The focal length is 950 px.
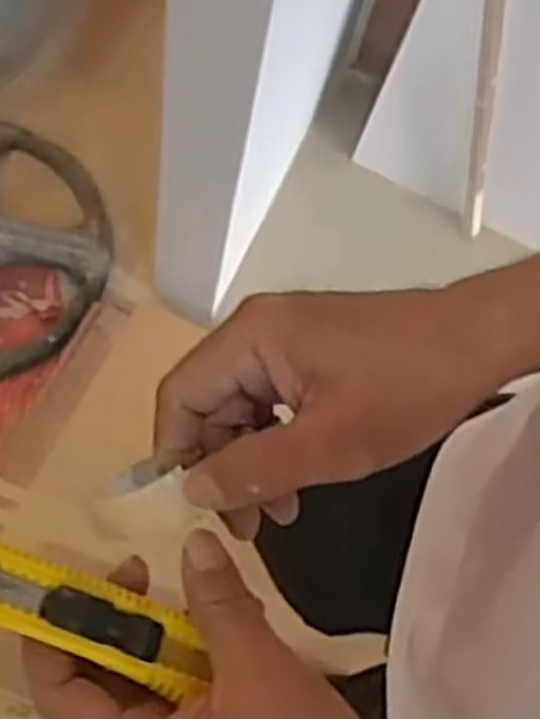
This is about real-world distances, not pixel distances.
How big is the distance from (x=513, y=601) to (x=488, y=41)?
1.249 m

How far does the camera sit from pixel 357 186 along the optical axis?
6.025 feet

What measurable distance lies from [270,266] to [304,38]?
414 mm

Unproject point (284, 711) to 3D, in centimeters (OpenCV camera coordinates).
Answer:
(0.4, 11.6, 31.2)

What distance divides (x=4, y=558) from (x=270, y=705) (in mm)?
101

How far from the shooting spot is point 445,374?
328 mm

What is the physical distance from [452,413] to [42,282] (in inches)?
53.17

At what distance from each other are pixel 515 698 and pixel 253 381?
0.491 feet

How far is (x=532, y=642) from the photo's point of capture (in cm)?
34.9

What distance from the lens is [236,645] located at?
1.038ft

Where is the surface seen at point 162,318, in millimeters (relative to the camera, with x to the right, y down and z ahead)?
(-179, -67, 1549)

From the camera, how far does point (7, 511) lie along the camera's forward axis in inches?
53.51

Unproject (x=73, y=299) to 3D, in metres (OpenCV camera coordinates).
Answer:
(-0.340, -0.102, 1.610)

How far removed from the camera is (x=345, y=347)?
331 mm

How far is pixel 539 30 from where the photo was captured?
141.5 cm

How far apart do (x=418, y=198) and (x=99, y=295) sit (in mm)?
656

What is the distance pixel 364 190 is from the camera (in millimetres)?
1842

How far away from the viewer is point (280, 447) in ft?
1.083
